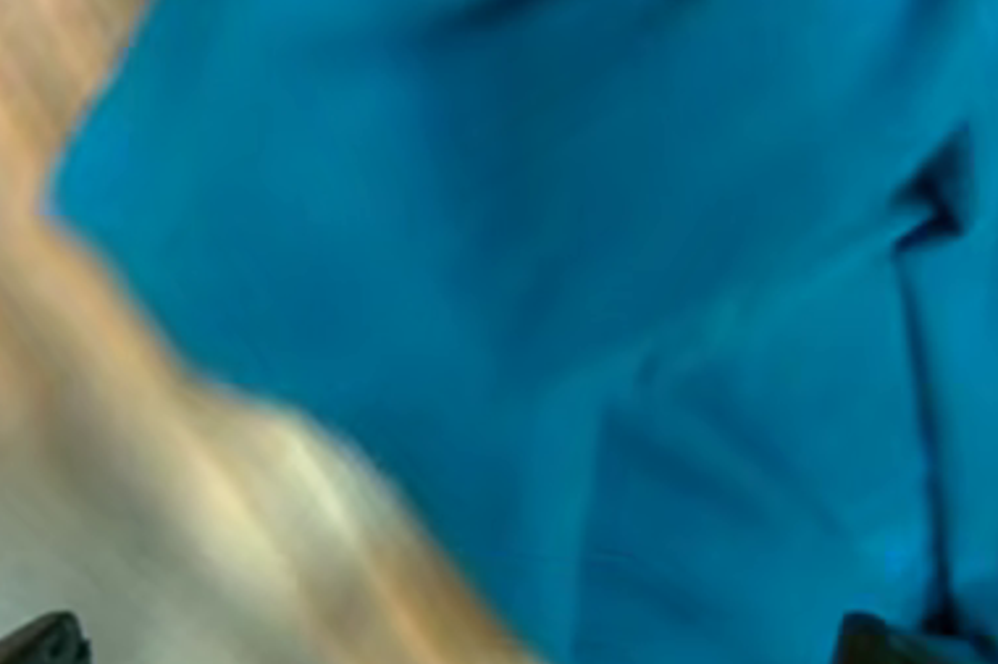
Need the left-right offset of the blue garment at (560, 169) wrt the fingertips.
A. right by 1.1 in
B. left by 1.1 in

A

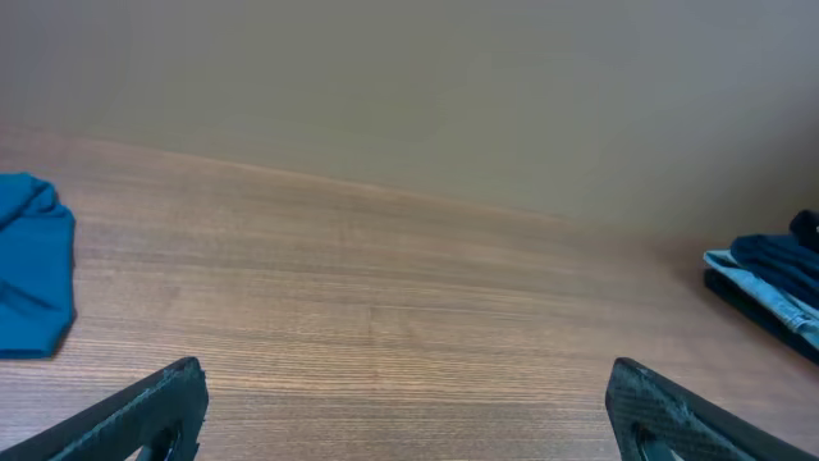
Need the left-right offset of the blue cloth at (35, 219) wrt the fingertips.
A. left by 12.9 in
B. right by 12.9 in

A

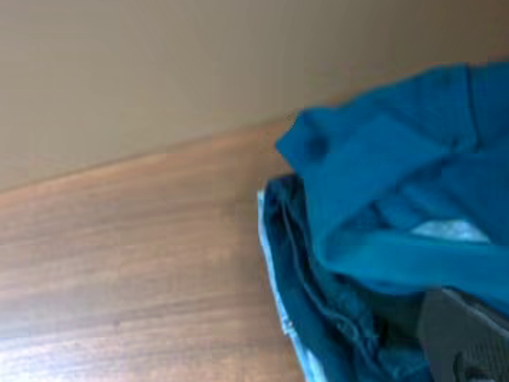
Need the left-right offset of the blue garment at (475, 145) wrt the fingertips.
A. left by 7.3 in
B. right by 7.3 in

B

